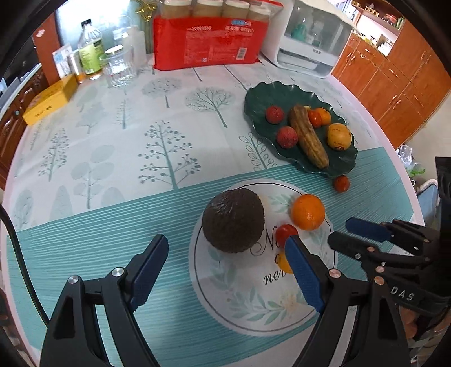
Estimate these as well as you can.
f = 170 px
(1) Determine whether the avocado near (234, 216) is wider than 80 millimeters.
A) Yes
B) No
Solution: B
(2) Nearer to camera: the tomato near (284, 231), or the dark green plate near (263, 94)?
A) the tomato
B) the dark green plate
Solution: A
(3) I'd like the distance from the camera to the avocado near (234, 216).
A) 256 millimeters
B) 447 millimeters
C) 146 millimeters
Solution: C
